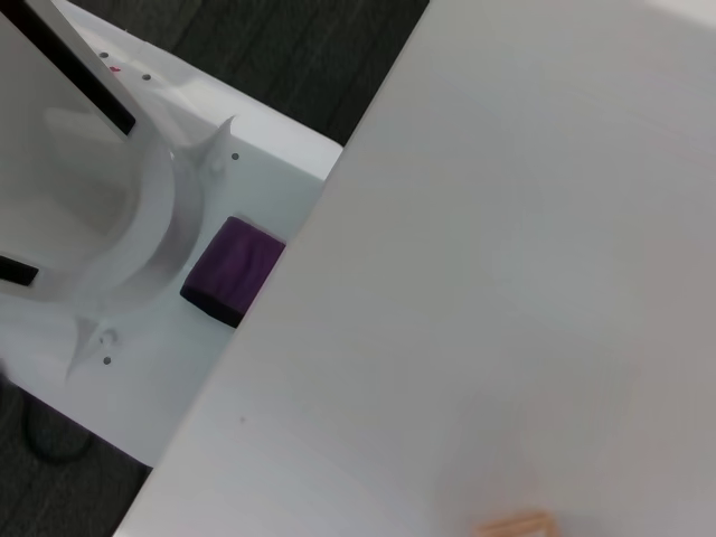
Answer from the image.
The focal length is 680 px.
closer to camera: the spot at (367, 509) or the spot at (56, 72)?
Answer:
the spot at (367, 509)
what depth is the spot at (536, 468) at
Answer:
about 196 millimeters
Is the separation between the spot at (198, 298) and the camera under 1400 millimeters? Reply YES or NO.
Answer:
YES
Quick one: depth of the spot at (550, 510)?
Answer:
about 194 millimeters
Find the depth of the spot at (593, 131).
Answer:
about 213 millimeters
